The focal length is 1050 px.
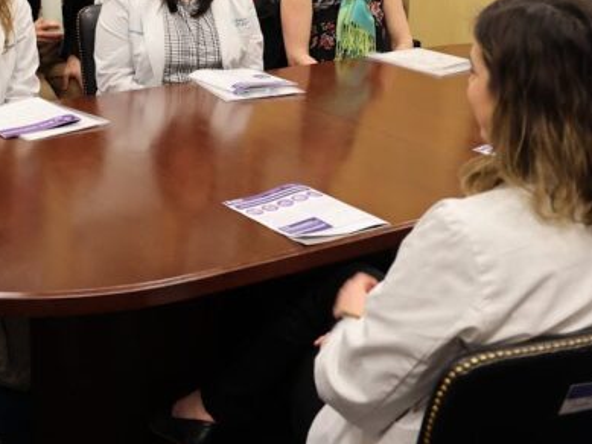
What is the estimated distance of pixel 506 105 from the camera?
1.35 metres

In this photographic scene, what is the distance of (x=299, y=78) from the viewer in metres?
3.15

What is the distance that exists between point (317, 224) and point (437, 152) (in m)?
0.59

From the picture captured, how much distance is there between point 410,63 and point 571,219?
6.93 ft

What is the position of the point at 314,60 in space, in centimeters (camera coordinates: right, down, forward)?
(6, -58, 378)

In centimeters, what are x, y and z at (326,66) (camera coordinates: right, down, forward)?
(9, -49, 331)

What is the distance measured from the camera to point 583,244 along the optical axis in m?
1.36

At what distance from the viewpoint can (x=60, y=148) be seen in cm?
232

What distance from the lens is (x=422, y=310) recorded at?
4.37 feet

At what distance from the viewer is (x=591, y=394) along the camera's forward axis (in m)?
1.35

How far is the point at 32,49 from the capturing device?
3007mm

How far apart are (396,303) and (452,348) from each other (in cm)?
9

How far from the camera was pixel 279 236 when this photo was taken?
1913 millimetres

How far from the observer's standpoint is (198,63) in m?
3.18

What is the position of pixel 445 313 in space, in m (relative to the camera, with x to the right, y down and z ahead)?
(0.18, 0.11, 1.32)

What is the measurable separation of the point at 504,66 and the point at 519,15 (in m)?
0.06

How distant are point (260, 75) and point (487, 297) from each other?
6.20 feet

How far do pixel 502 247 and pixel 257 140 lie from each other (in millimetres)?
1230
